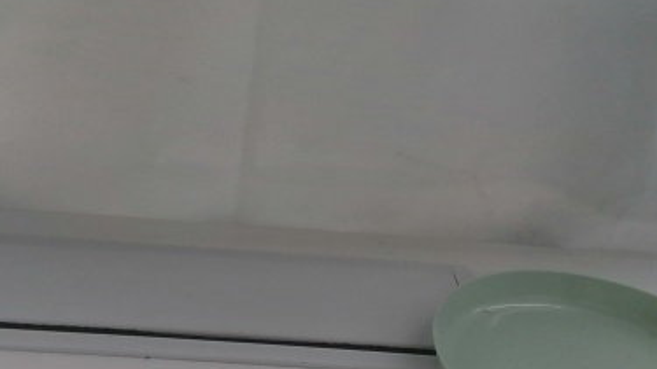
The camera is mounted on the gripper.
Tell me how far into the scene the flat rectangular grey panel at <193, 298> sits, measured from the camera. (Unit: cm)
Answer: 48.2
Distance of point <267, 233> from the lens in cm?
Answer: 57.5
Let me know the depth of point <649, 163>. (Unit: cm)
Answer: 58.4
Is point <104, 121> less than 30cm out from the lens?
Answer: No
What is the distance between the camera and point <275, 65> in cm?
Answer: 52.7
